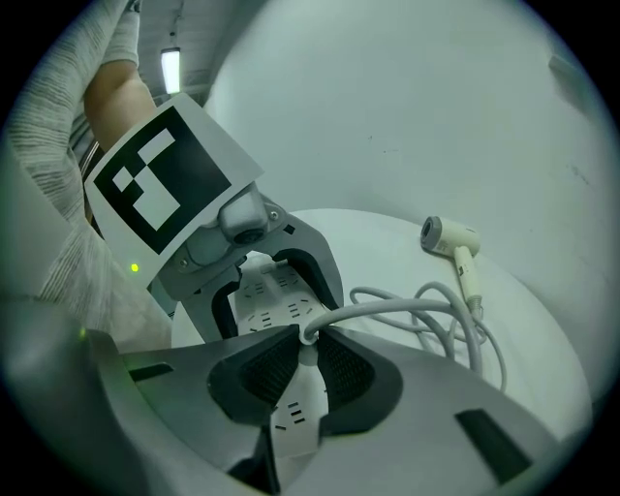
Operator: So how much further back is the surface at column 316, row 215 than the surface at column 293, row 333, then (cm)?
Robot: 31.6 cm
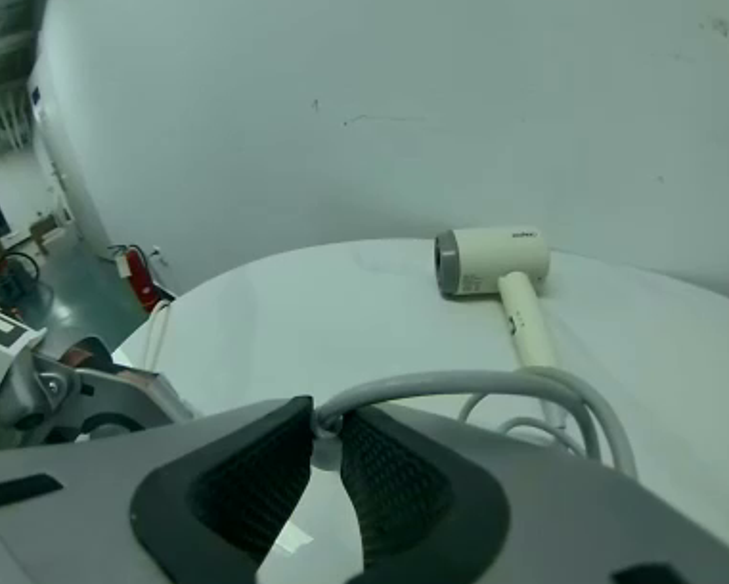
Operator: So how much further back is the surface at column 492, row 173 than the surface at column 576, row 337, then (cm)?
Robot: 9.6 cm
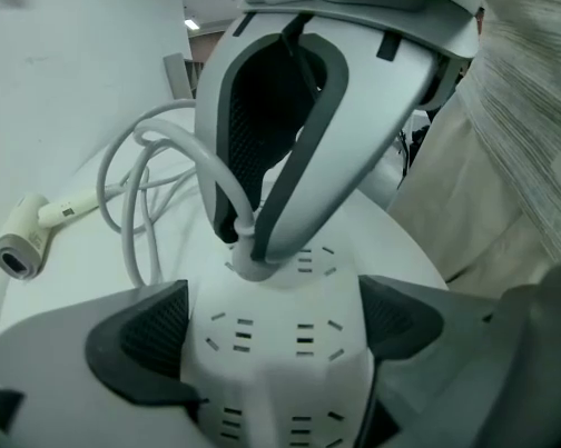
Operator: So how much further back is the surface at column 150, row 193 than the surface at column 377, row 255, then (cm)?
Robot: 5.4 cm
